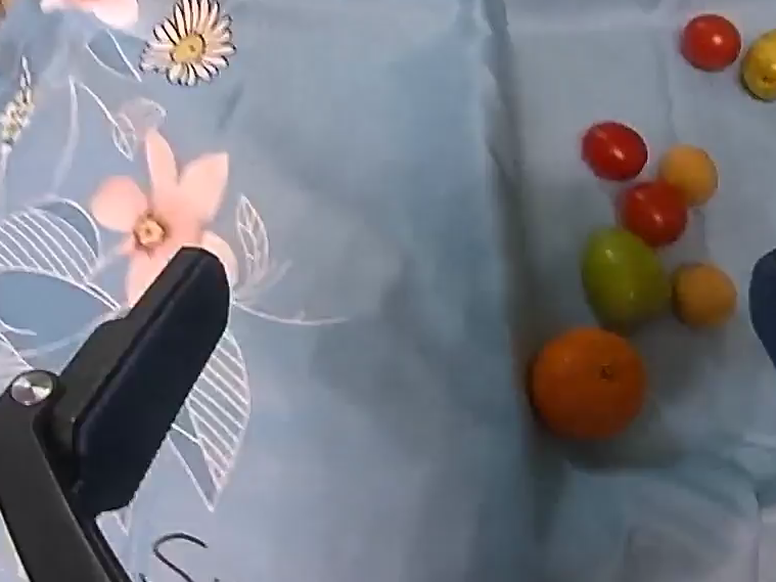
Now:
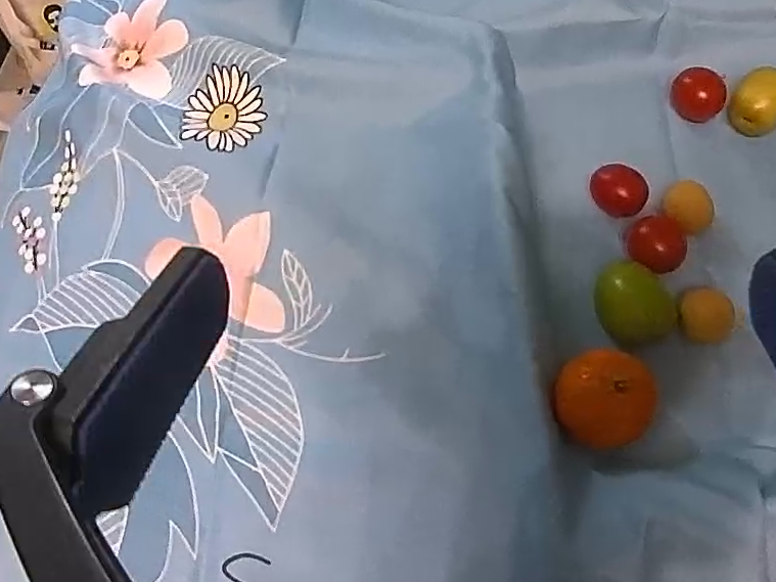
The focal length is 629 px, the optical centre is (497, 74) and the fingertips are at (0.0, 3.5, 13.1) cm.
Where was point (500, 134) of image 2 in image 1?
[486, 81]
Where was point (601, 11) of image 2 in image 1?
out of view
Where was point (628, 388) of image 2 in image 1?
[615, 375]
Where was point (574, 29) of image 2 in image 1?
out of view
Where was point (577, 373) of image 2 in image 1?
[558, 355]
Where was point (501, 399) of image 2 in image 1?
[471, 377]
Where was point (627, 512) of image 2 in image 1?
[607, 514]
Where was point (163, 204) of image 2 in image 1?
[116, 139]
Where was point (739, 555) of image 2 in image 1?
[727, 567]
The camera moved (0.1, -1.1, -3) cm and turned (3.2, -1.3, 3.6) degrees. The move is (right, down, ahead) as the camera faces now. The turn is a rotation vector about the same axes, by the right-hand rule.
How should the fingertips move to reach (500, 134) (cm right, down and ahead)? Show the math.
In image 1: (486, 81)
Lens distortion: small
With the camera's turn undone = (486, 81) rotated by (-3.2, 1.3, -3.6) degrees = (502, 116)
Parallax in y = 116 - 134 = -18 px
Pixels from centre = 116 - 74 = 42 px
Depth = (focal length * move down - pixels from centre * move ahead) / parallax = (629 * (-1.1) - 42 * (-3)) / (-18) = (-691.9 - (-126)) / (-18) = -565.9 / (-18) = 31.4 cm
Right of the camera = (x - centre x) * depth / focal length = (500 - 497) * 31.4 / 629 = 0.1 cm
Down from the camera = (y - centre y) * depth / focal length = (134 - 74) * 31.4 / 629 = 3.0 cm
From the fingertips = (right, down, depth) - fingertips = (0.1, 3.0, 31.4) - (0.0, 3.5, 13.1) = (0.1, -0.5, 18.3) cm
Would closing now pinch that exact spot? no
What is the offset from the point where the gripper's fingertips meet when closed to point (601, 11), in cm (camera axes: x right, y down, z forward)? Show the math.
In image 1: out of view, so can't triangulate
Estimated depth: about 36.7 cm
Right of the camera = (x - centre x) * depth / focal length = (601 - 497) * 36.7 / 629 = 6.1 cm
Down from the camera = (y - centre y) * depth / focal length = (11 - 74) * 36.7 / 629 = -3.7 cm
From the fingertips = (right, down, depth) - fingertips = (6.1, -3.7, 36.7) - (0.0, 3.5, 13.1) = (6.1, -7.2, 23.6) cm
Would closing now pinch that exact spot? no
